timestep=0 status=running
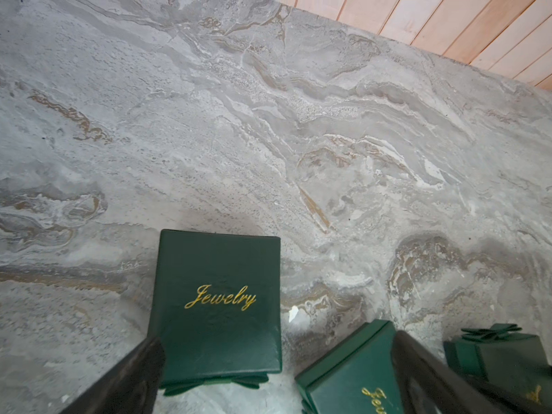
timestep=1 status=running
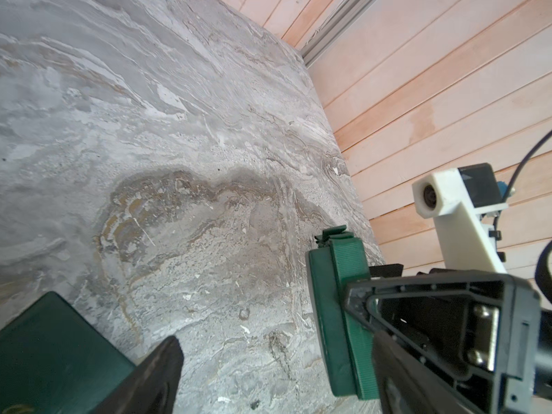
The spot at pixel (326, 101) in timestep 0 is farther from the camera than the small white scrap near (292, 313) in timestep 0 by 9 cm.
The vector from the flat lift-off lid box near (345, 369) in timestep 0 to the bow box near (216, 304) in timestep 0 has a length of 10 cm.
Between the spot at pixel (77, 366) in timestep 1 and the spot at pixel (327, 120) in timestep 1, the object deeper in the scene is the spot at pixel (327, 120) in timestep 1.
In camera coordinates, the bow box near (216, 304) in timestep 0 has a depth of 15 cm.
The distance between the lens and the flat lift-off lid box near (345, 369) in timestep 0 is 16 cm.
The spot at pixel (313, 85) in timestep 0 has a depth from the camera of 29 cm.
